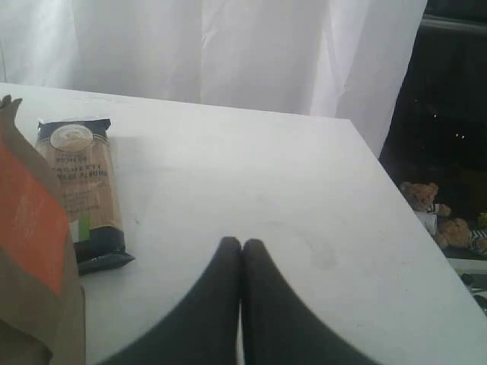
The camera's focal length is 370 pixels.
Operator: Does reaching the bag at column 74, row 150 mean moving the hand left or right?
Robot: Going by the photo, left.
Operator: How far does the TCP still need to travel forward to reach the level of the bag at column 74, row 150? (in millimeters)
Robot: 345 millimeters from the fingertips.
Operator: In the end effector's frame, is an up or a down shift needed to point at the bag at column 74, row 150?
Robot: It's down in the gripper's frame.
